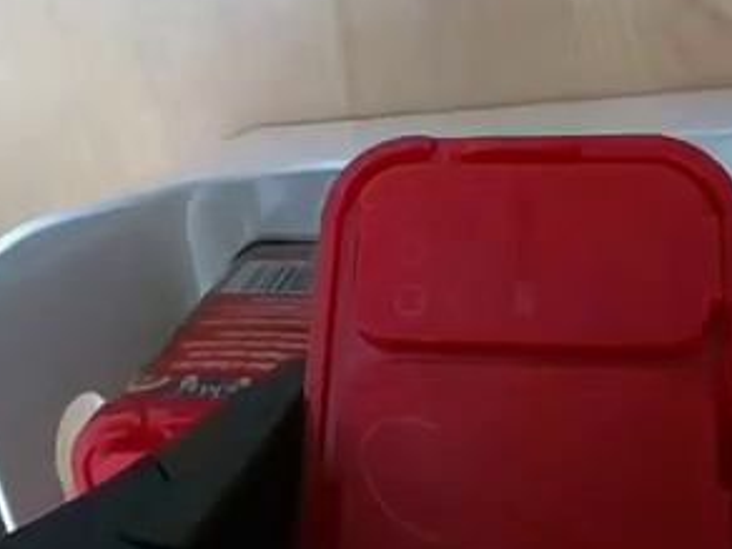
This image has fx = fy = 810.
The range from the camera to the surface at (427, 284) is 8.5 centimetres.
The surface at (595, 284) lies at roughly 8.2 centimetres from the camera.
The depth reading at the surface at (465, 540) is 8.0 centimetres.
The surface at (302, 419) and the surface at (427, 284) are 2.0 centimetres apart.
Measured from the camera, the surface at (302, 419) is 8.8 centimetres away.
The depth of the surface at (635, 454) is 7.9 centimetres.
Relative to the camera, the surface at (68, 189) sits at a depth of 19.7 centimetres.
